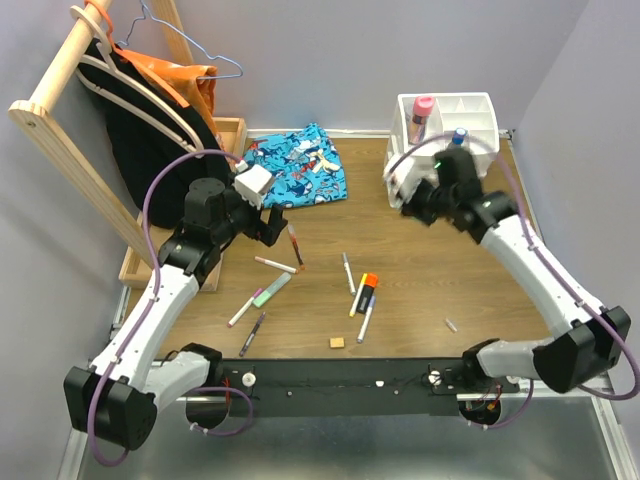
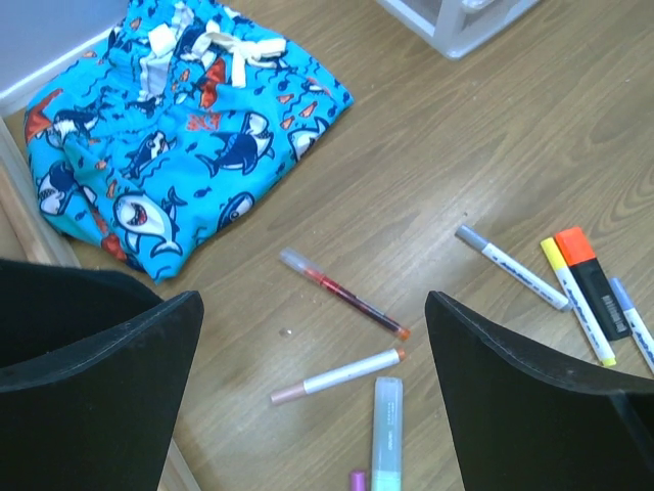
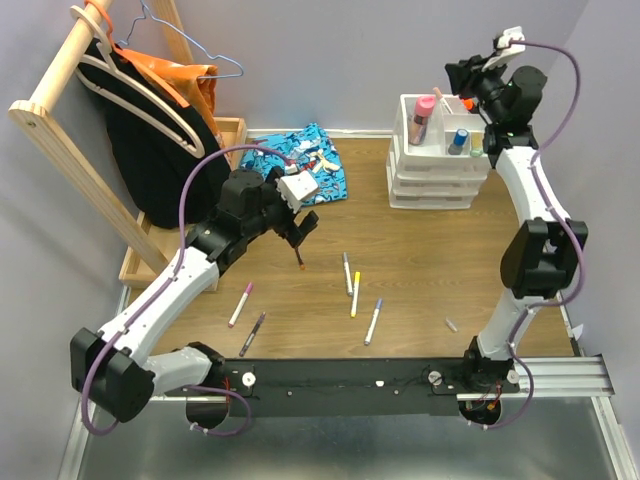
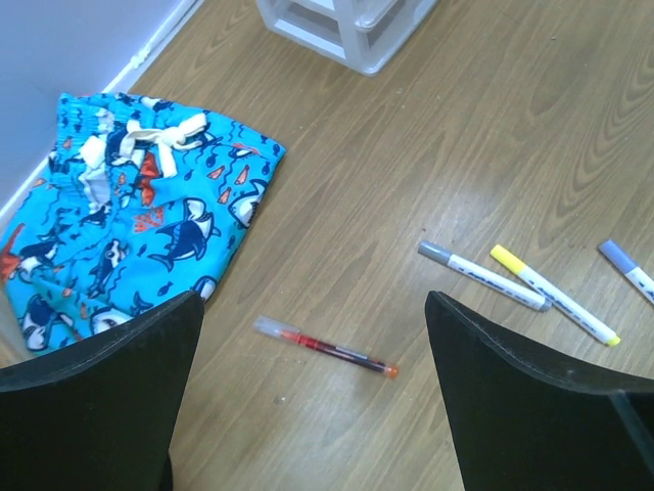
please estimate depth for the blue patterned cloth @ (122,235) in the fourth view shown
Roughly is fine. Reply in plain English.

It's roughly 0.42 m from the lens.

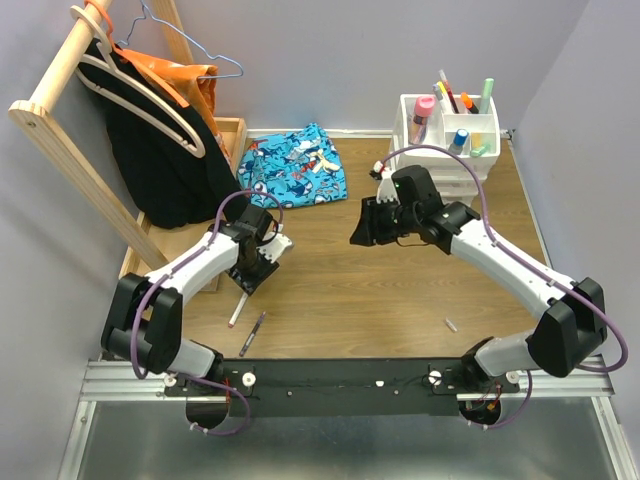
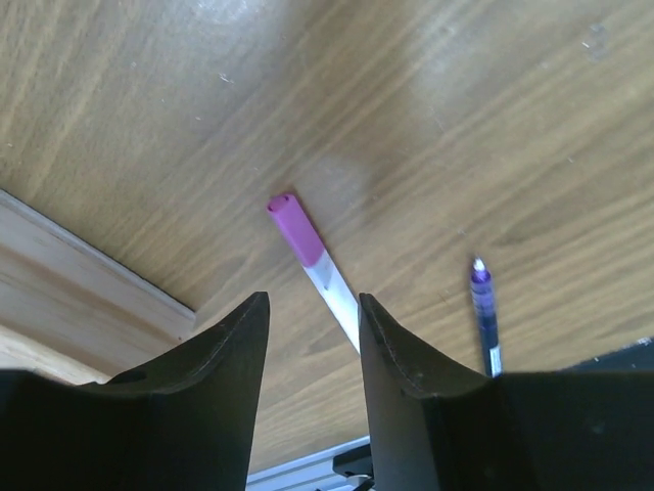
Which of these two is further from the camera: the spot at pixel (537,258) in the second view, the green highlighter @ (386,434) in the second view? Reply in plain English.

That's the spot at pixel (537,258) in the second view.

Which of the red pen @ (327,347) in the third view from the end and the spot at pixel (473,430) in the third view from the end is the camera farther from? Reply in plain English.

the red pen @ (327,347) in the third view from the end

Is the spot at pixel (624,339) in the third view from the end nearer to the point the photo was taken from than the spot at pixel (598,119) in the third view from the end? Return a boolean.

true

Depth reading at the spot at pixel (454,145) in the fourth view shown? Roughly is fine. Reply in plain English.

It's about 0.41 m away.

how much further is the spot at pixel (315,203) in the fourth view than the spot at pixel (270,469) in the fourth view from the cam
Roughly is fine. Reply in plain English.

Looks like 0.06 m.

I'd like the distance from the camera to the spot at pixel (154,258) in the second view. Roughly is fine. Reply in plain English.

0.36 m.

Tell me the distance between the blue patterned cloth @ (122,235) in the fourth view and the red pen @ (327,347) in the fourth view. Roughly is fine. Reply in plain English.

They're about 0.25 m apart.

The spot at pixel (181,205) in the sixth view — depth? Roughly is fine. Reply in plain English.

That's 0.16 m.

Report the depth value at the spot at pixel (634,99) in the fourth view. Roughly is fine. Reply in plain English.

Around 0.38 m.

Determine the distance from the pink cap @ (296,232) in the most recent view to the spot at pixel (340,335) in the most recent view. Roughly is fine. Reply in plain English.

The distance is about 0.08 m.

